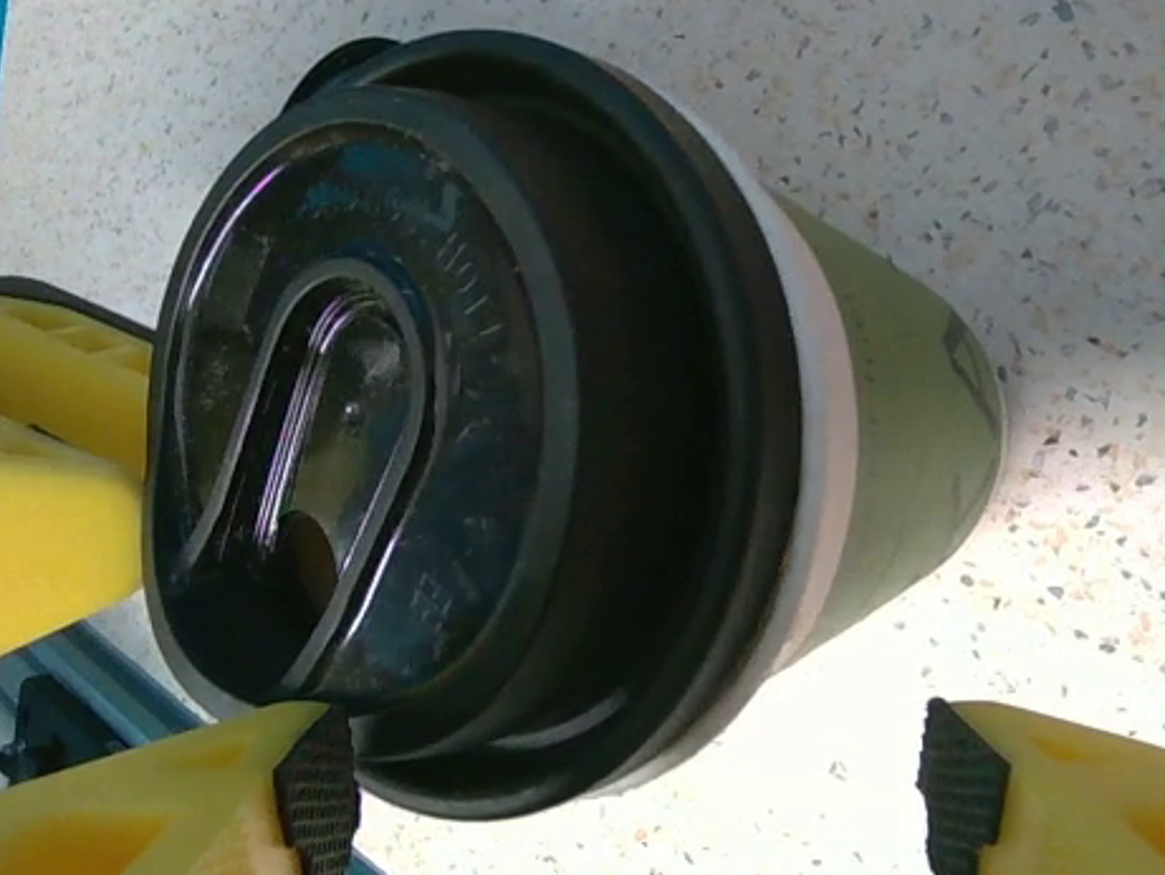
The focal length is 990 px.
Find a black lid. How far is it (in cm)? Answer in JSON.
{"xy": [473, 476], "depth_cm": 9.2}
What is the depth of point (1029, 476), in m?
0.18
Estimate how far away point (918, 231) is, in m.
0.20
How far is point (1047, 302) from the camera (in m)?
0.18
